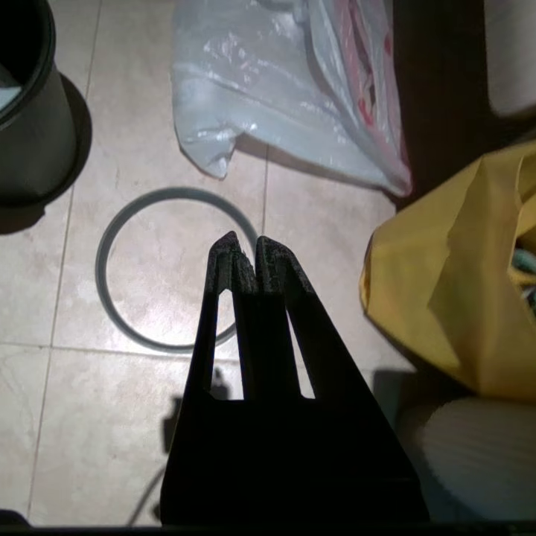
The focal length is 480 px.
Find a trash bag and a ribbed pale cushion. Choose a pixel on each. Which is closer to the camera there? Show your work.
Trash bag: at (282, 68), depth ≈ 72.9 cm
Ribbed pale cushion: at (533, 462), depth ≈ 41.1 cm
Comparison: 41.1 < 72.9
Closer: ribbed pale cushion
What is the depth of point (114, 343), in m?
0.689
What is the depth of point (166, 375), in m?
0.683
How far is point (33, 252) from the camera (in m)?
0.706
